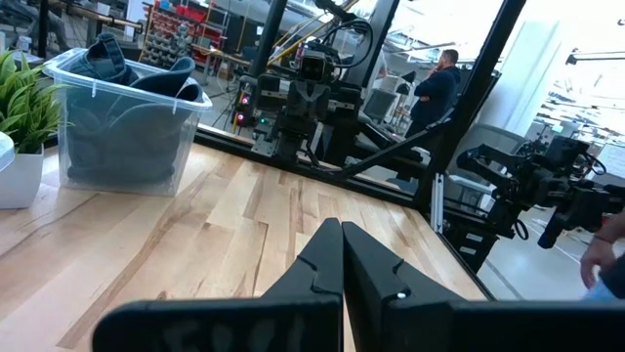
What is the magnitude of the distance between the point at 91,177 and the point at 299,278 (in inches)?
16.49

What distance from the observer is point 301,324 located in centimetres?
3.6

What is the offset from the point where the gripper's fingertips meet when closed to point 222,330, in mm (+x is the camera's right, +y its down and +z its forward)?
(-21, -2, -73)

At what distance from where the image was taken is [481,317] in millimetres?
36

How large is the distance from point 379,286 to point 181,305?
0.134ft

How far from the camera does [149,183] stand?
0.423 meters

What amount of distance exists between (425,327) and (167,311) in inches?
1.33

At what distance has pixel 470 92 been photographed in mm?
699

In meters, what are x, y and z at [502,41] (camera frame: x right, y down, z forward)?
(0.392, -0.288, 0.655)

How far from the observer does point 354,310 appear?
0.273 feet

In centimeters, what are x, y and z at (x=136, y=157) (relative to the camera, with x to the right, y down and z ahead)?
(-23.5, -2.8, 41.3)

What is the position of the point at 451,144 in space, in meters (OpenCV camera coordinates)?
(0.322, -0.082, 0.744)

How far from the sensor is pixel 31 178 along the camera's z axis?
325 mm

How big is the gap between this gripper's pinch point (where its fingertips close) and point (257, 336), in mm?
75

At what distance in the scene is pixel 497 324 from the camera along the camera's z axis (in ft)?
0.118

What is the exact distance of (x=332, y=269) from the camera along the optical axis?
0.230ft

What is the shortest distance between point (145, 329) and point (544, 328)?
0.151 feet

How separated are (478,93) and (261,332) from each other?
78.2 cm

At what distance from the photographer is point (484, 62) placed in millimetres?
674
